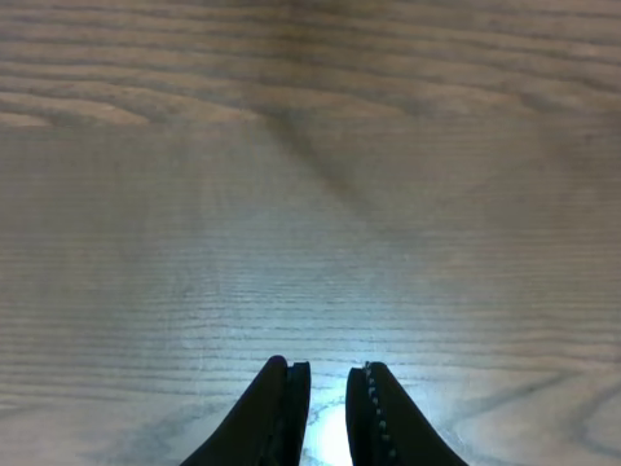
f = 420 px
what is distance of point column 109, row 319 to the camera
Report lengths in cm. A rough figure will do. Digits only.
28
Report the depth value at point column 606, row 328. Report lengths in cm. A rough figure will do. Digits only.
28
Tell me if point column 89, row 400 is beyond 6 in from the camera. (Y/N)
Y
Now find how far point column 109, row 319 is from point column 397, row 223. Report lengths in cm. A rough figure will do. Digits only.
20
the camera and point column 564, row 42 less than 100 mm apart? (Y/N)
N
